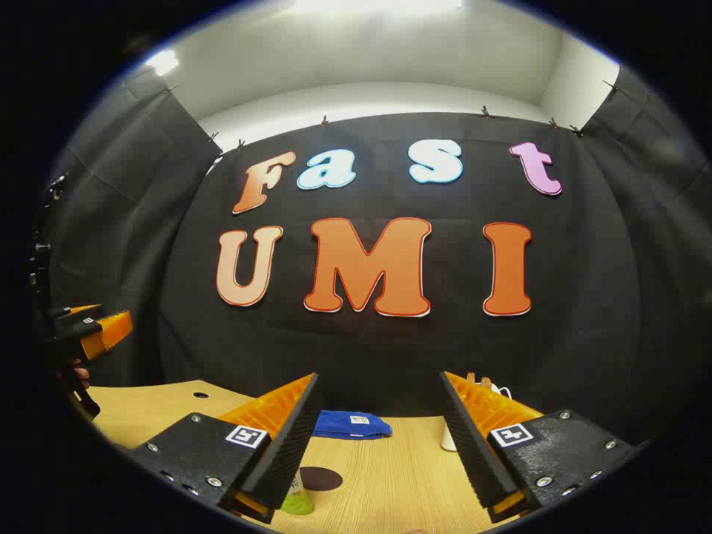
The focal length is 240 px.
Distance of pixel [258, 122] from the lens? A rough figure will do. 128 centimeters
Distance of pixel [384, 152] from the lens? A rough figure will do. 77 centimeters
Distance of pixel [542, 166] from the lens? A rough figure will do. 60 centimeters
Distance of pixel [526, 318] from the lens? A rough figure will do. 50 centimeters
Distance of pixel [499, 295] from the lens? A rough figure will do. 53 centimeters
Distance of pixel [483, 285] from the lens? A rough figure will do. 55 centimeters
